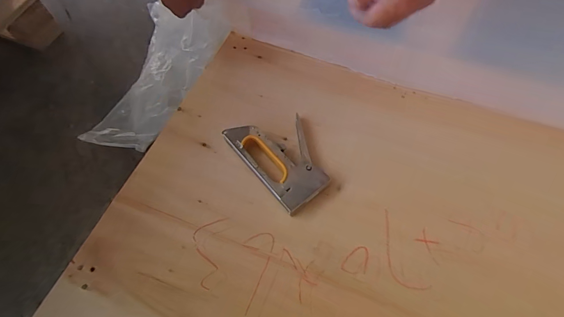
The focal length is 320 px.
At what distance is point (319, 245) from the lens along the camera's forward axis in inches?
17.97

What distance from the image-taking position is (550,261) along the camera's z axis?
433 millimetres

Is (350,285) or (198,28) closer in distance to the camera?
(350,285)

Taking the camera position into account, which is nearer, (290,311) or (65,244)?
(290,311)

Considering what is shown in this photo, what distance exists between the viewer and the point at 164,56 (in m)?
0.741

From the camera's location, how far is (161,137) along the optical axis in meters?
0.541

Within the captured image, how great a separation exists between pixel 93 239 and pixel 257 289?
10.10 inches

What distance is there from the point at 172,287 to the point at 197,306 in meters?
0.046

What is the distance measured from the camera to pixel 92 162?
0.655 m

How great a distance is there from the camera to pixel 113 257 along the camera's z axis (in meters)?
0.466

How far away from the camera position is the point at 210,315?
422 millimetres

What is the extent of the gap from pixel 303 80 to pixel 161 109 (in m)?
0.297

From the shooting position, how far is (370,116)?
546mm

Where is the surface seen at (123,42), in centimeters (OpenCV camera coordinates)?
(-42.6, -31.1, 86.5)

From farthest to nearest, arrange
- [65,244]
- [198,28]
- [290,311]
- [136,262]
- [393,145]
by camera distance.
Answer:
[198,28], [65,244], [393,145], [136,262], [290,311]

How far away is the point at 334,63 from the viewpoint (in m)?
0.562

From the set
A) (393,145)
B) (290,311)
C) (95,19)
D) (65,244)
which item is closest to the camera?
(290,311)

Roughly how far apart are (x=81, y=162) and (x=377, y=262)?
0.589 metres

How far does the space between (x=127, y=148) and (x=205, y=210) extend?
0.302 metres

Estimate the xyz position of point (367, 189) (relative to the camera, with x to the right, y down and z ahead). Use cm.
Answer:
(12.9, 4.6, 48.6)

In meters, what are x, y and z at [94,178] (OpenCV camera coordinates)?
(-0.374, 0.041, 0.641)

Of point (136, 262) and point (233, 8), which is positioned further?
point (233, 8)

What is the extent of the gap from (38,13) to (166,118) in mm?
466
